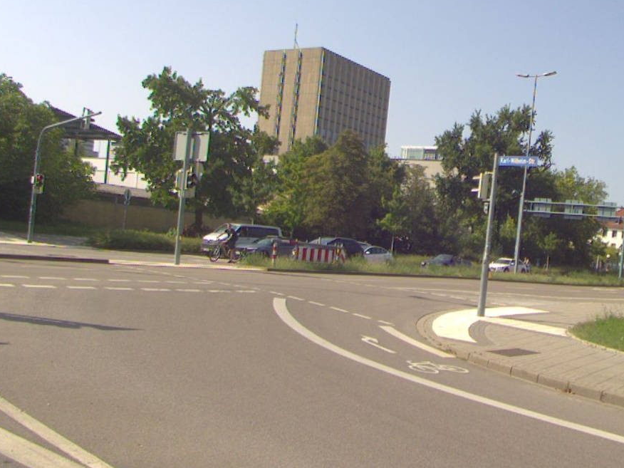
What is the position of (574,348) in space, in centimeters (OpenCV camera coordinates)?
(453, 191, 1160)

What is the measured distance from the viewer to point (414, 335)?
12272 mm

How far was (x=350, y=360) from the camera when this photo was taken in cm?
932

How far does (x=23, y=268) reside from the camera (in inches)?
688

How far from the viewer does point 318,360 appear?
9115 millimetres

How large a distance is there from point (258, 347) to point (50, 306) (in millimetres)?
3640

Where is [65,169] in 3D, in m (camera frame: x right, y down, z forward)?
(-14.54, -3.68, 45.18)

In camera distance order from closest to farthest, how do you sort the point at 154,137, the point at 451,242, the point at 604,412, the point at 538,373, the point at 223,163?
1. the point at 604,412
2. the point at 538,373
3. the point at 223,163
4. the point at 154,137
5. the point at 451,242

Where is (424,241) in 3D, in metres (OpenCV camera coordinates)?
(12.20, 0.79, 74.65)

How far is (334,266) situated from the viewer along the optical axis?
29227mm

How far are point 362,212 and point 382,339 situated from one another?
5452 centimetres

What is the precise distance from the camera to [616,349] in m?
11.6

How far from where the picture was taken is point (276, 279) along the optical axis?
21.8m

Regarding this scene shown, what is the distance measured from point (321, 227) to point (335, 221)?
34.7 feet

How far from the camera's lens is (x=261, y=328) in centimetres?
1127

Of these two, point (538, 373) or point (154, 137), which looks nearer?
point (538, 373)

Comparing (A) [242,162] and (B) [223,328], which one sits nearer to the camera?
(B) [223,328]

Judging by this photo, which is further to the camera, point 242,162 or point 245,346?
point 242,162

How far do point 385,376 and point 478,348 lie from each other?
10.5 ft

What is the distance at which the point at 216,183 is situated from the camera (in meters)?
49.1

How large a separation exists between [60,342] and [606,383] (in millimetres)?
6787

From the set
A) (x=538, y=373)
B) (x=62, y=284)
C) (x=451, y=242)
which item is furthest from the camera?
(x=451, y=242)

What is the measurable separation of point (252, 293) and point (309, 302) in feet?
4.39
